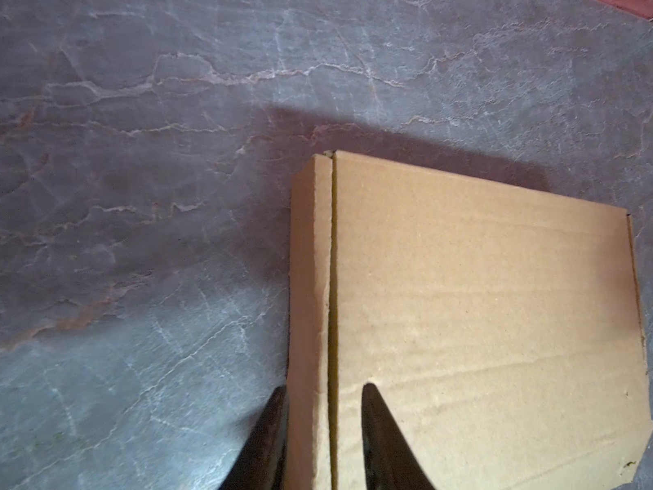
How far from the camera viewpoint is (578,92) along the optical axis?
0.31 m

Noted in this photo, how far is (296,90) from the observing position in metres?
0.18

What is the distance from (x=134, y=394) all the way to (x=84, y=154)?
112mm

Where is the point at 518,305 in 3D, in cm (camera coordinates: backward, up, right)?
(-16.8, -3.4, 11.7)

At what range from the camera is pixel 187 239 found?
0.15 metres

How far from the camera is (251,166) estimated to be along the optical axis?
16.4 cm

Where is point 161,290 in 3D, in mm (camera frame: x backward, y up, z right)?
(-141, -22, -85)

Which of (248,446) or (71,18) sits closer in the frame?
(248,446)

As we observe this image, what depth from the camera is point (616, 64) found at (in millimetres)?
355

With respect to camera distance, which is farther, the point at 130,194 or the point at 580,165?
the point at 580,165

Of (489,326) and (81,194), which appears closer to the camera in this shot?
(81,194)

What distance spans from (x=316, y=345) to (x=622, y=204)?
16.97 inches

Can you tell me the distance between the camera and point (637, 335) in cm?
22.2

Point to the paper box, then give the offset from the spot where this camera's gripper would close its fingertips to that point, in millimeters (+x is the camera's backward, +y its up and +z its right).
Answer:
(487,317), offset (-61, 11, 92)

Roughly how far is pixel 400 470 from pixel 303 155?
0.16 m

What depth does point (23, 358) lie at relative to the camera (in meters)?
0.12

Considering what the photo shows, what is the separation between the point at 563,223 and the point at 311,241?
18.8 cm

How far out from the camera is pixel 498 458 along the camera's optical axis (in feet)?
0.49
